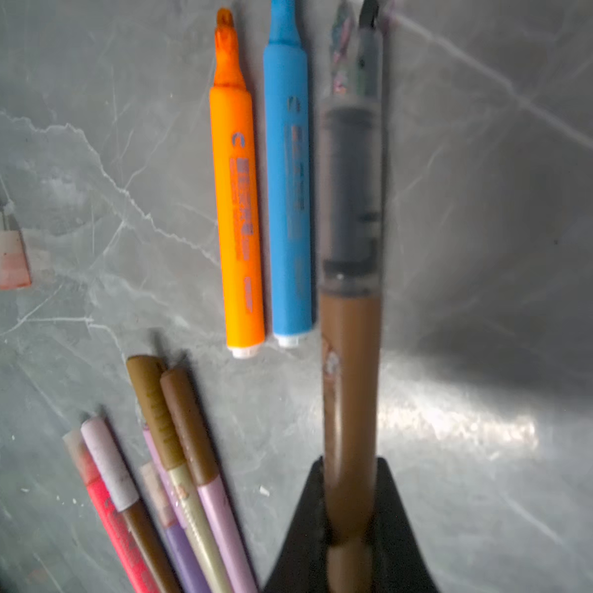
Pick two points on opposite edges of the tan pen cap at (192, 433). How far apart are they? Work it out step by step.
Physical size ≈ 5.9 cm
Edges: (170, 369), (209, 482)
Size in pixels = √((209 − 170)² + (482 − 369)²) = 120 px
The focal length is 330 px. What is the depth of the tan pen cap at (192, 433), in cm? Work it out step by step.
Distance from the camera = focal length × physical size ÷ size in pixels = 330 × 5.9 ÷ 120 = 16.2 cm
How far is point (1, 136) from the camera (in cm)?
21.3
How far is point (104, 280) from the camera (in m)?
0.195
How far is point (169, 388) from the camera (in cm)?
16.7
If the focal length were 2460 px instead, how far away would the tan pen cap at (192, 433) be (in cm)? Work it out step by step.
Distance from the camera = focal length × physical size ÷ size in pixels = 2460 × 5.9 ÷ 120 = 121.0 cm
